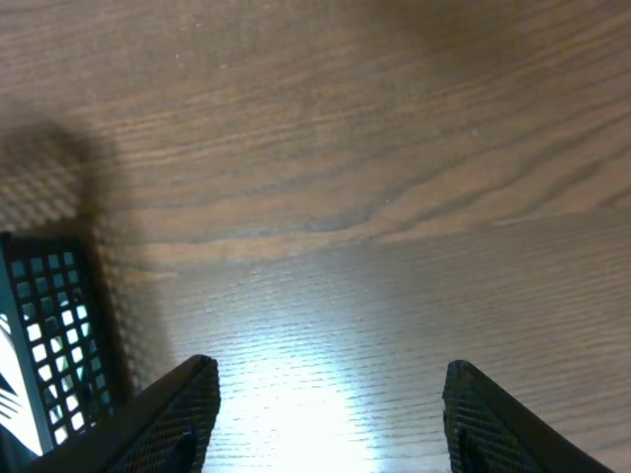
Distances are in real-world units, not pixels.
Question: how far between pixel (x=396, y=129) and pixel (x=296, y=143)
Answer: Around 0.07 metres

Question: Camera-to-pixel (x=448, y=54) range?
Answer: Around 0.27 metres

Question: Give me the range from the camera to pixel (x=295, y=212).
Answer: Around 0.29 metres

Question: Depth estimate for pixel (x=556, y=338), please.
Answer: Around 0.27 metres

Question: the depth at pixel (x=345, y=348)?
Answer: Around 0.29 metres

